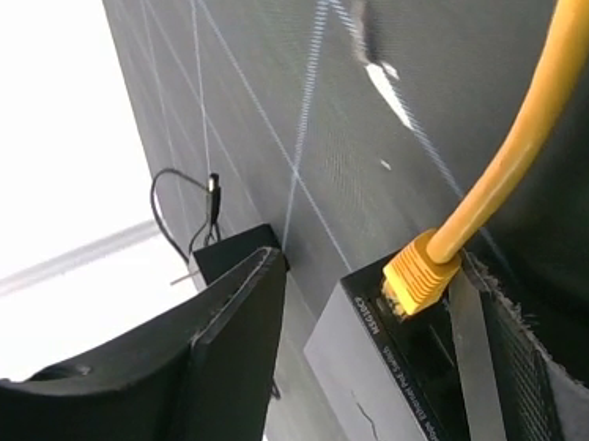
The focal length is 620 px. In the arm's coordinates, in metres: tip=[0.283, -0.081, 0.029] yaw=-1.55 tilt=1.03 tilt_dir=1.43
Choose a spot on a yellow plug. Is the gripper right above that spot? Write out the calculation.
Yellow plug: pixel (421, 276)
Spot straight below the gripper: (388, 253)
Error right in the image: about 0.012 m
Error up in the image: about 0.003 m
Image right, in the arm's axes = (cos(yaw), sin(yaw)) = (cos(-1.55), sin(-1.55)) = (0.021, -1.000)
Image up, in the arm's axes = (-sin(yaw), cos(yaw)) = (1.000, 0.021)
Move = error right * image right + error up * image up = 0.012 * (0.021, -1.000) + 0.003 * (1.000, 0.021) = (0.003, -0.012) m
Goal = tip + move = (0.283, -0.081) + (0.003, -0.012) = (0.286, -0.093) m
Length of the move = sqrt(0.003^2 + (-0.012)^2) = 0.012 m
Lined up (within 0.02 m)? 0.012 < 0.02, so yes
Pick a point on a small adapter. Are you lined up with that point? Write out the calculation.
Small adapter: pixel (214, 194)
Spot straight below the gripper: (388, 253)
Error right in the image: about -0.178 m
Error up in the image: about -0.120 m (as if seen from straight overhead; perspective puts the point's pixel above the landing spot)
Image right, in the arm's axes = (cos(yaw), sin(yaw)) = (cos(-1.55), sin(-1.55)) = (0.021, -1.000)
Image up, in the arm's axes = (-sin(yaw), cos(yaw)) = (1.000, 0.021)
Move = error right * image right + error up * image up = -0.178 * (0.021, -1.000) + (-0.120) * (1.000, 0.021) = (-0.124, 0.175) m
Goal = tip + move = (0.283, -0.081) + (-0.124, 0.175) = (0.159, 0.094) m
Length of the move = sqrt((-0.124)^2 + 0.175^2) = 0.214 m
Lined up (within 0.02 m)? 0.214 >= 0.02, so no
